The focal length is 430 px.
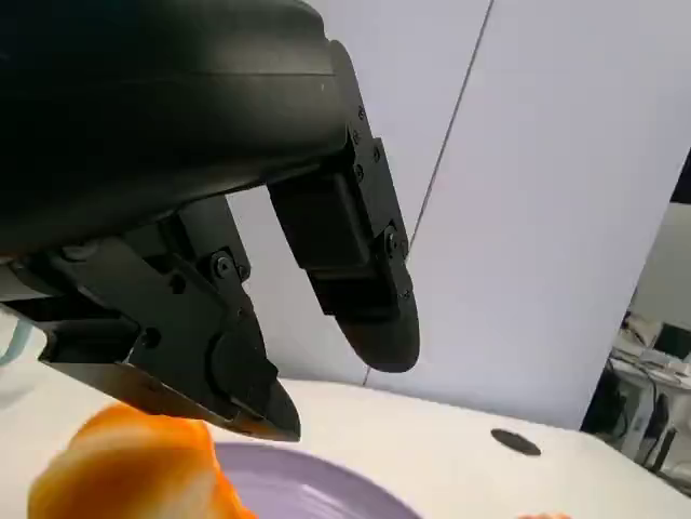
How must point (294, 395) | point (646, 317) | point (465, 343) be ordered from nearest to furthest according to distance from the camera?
point (294, 395) < point (465, 343) < point (646, 317)

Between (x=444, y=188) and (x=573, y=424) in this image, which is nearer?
(x=444, y=188)

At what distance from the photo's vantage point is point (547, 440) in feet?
1.774

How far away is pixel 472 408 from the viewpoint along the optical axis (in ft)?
1.919

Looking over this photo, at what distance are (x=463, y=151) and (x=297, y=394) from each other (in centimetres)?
34.0

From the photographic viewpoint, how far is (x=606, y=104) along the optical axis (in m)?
0.532

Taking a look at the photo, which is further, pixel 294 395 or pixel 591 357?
pixel 591 357

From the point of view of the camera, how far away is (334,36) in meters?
0.458

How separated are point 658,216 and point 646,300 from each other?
2.757 feet

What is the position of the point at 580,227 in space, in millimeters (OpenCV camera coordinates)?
(305, -45, 563)

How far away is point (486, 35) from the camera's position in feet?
1.599

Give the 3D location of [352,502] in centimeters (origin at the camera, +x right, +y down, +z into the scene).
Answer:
(0.1, 15.6, 27.3)

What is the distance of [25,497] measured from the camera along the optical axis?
0.215 metres

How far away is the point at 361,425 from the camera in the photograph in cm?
42.4

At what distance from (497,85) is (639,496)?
0.483 m

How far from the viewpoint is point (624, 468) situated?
1.705 ft

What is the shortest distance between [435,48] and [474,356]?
38.8 centimetres

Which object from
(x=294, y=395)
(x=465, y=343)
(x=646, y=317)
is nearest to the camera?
(x=294, y=395)

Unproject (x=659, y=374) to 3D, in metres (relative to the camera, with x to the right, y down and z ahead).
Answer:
(0.828, 0.306, 1.131)

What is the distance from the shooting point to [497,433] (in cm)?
51.5

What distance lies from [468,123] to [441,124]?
0.034 m

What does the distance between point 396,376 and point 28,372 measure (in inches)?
15.31

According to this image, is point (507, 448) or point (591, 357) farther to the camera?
point (591, 357)
